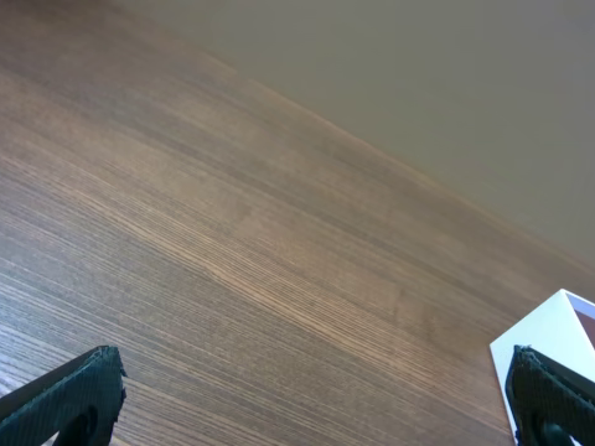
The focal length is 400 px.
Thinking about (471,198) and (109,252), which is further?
(471,198)

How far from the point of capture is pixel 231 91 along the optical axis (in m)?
0.55

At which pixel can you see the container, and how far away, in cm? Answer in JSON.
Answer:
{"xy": [552, 341], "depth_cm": 30.9}

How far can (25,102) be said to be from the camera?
36.8 centimetres

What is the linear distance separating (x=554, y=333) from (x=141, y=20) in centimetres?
65.4

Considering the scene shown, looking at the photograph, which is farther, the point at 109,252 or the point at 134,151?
the point at 134,151

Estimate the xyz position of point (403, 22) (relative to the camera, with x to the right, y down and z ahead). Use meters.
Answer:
(0.140, -0.265, 0.525)

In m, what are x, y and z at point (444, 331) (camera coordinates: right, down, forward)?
(0.137, 0.101, 0.369)

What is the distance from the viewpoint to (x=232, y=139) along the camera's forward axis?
46.3 cm

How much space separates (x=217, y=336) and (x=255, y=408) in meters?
0.05

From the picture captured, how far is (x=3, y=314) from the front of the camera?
0.756 feet

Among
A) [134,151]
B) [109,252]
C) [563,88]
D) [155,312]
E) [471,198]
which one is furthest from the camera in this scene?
[471,198]

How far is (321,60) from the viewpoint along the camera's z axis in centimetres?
57.7

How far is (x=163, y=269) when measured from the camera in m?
0.29

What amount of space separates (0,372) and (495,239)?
1.809ft

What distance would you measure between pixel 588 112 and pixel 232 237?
1.645 ft

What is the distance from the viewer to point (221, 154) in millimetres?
432

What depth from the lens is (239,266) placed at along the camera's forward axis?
326 millimetres
